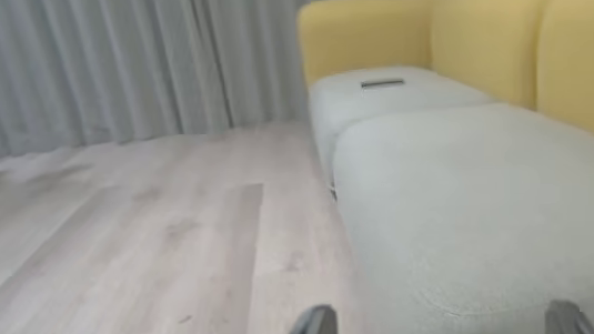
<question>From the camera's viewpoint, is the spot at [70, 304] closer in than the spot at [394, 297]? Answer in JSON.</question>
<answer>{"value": false}</answer>
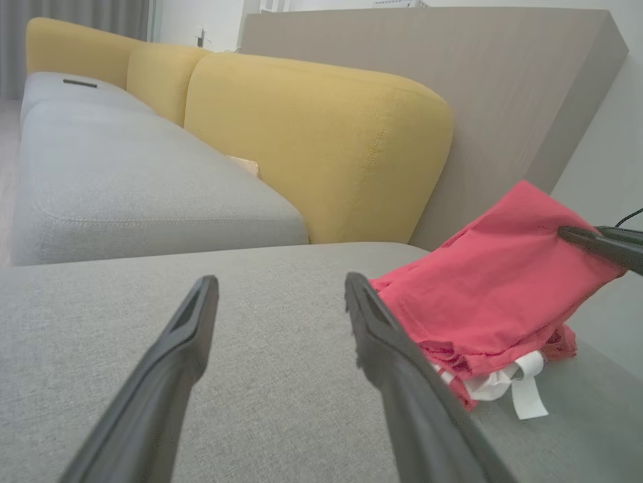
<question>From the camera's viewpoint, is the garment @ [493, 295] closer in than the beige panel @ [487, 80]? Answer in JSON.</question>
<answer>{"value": true}</answer>
